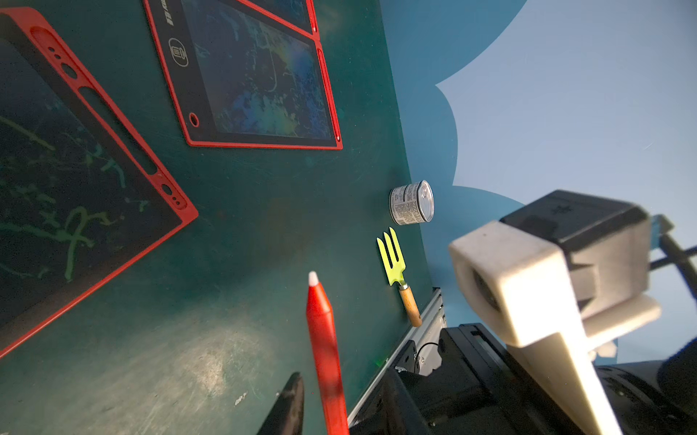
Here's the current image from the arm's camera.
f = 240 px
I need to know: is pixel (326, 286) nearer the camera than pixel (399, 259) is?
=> Yes.
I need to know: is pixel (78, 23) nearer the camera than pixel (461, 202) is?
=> Yes.
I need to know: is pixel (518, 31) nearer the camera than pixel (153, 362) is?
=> No.
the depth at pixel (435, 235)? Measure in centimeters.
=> 60.6 centimetres.
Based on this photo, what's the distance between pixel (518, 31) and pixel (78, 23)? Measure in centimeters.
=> 60.1 centimetres.
